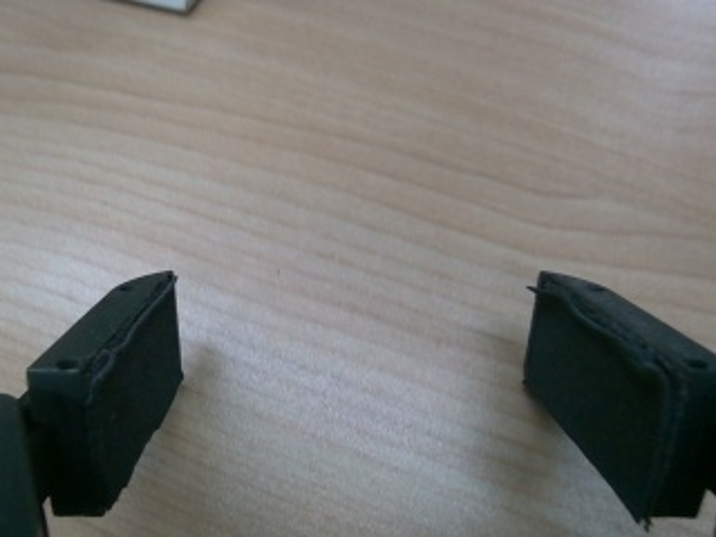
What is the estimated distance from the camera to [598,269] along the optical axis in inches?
4.81

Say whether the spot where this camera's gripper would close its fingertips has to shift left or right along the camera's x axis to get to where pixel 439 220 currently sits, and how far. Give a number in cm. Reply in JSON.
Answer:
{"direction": "right", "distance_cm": 2.2}

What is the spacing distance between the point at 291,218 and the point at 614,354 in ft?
0.257

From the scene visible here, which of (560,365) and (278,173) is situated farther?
(278,173)

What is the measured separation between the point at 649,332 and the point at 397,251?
6.1cm

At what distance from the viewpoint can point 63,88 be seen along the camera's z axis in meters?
0.140

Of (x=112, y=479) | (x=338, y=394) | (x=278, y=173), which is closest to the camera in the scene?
(x=112, y=479)

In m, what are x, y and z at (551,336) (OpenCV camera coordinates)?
(0.032, 0.011, 0.085)

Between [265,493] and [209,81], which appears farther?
[209,81]

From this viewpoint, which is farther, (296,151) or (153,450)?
(296,151)

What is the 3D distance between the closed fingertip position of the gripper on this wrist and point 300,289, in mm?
12

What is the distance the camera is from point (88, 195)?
123mm

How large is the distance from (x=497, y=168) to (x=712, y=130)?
0.062m

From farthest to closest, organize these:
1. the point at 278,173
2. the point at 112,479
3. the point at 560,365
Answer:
the point at 278,173, the point at 560,365, the point at 112,479

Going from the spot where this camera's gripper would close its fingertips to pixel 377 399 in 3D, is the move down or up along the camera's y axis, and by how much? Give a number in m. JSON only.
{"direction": "down", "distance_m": 0.022}

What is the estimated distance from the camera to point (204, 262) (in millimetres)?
117

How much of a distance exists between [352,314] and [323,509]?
0.135ft

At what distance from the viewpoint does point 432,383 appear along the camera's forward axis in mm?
107

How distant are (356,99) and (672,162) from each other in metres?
0.087

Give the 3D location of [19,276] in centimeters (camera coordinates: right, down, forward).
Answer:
(-8.4, 0.2, 11.2)

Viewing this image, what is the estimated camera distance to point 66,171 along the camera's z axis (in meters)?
0.127

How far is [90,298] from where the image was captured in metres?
0.111

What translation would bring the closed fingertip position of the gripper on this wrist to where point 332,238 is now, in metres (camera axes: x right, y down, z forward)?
(-0.005, -0.014, 0.009)

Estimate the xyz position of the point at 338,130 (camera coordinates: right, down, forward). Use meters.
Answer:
(-0.006, -0.039, 0.137)

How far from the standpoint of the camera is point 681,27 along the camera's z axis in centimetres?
16.2

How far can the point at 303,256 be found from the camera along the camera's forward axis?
0.119 meters

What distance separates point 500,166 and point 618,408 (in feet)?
0.258
